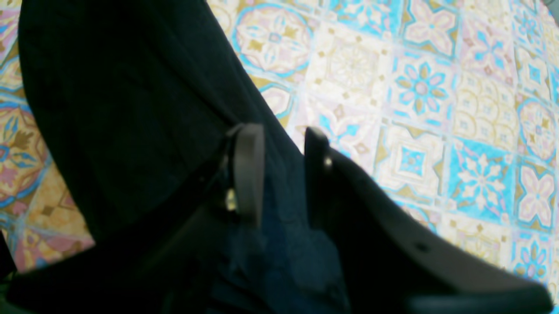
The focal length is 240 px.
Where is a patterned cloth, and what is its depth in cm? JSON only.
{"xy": [420, 77], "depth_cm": 27.7}
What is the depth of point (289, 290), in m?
0.186
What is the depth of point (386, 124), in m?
0.257
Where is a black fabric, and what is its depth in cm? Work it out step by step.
Location: (140, 90)
Opposite edges: (77, 204), (268, 108)
Span in pixels = √((268 − 77)² + (204 − 108)²) = 214 px
True span ≈ 17.7 cm
Depth = focal length × true span / span in pixels = 240 × 17.7 / 214 = 19.9 cm
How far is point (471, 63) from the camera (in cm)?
29.7
